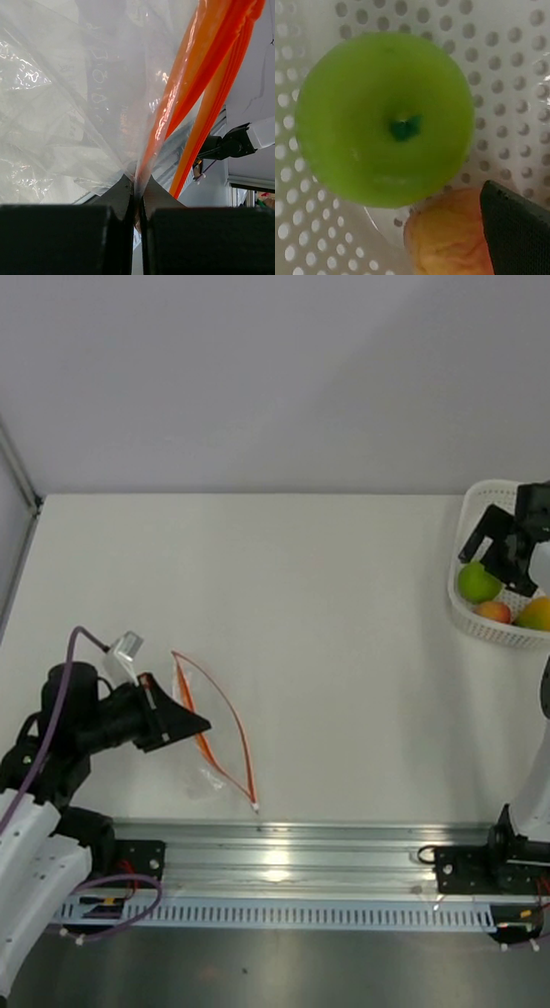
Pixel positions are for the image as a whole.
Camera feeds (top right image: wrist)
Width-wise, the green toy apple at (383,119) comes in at 0.074 metres.
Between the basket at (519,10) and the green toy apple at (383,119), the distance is 0.099 metres.
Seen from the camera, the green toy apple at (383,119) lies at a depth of 0.147 metres.
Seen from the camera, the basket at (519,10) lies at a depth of 0.190 metres.
